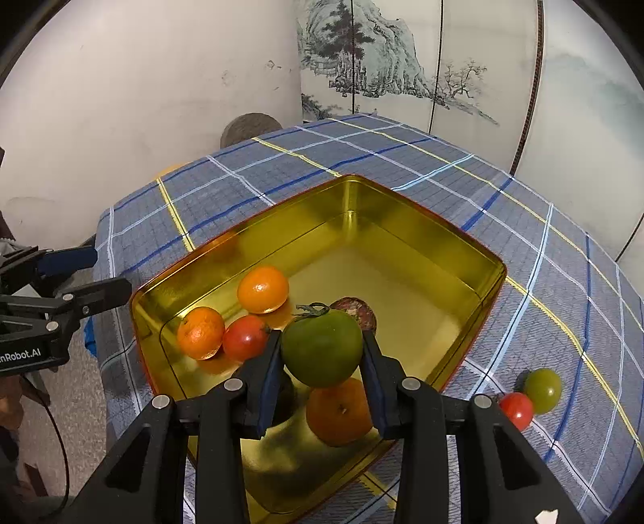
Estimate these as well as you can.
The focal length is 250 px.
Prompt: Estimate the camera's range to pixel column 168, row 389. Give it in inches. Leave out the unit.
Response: 4.7

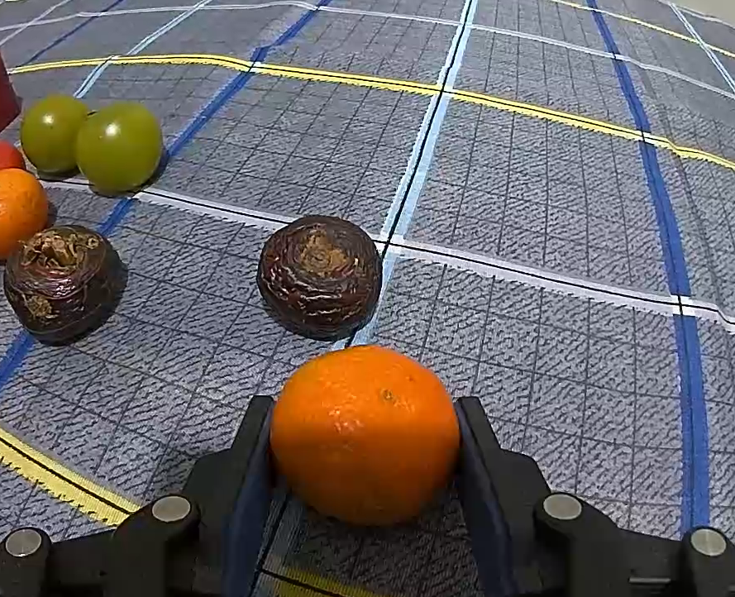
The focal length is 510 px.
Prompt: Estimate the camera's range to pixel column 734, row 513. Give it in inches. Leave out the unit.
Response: 4.1

